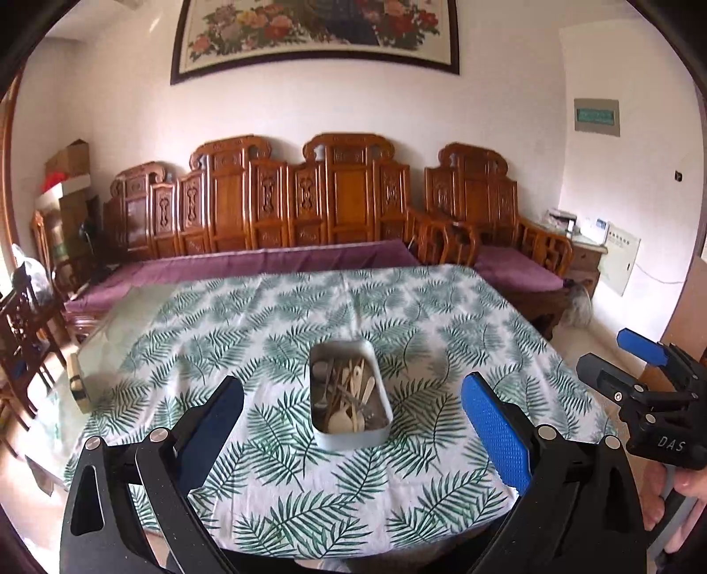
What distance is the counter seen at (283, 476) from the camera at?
roughly 33cm
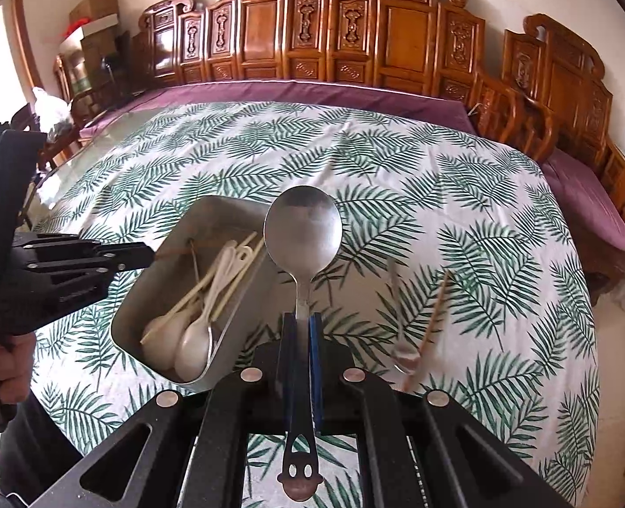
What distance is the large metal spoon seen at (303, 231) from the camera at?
roughly 15cm
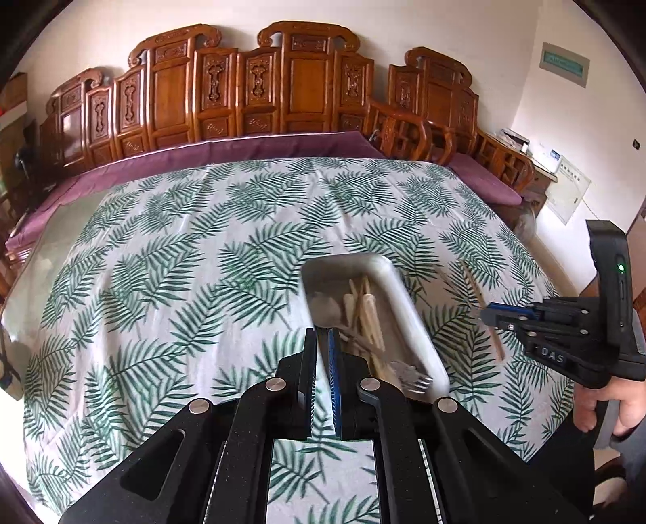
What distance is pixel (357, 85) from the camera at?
roughly 103cm
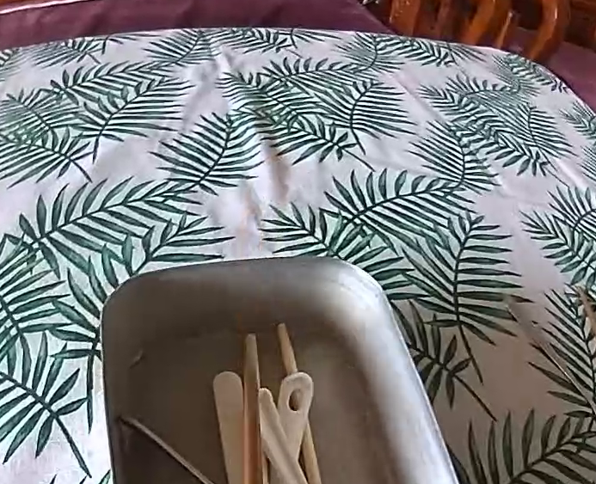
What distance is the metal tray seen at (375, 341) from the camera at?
roughly 24cm
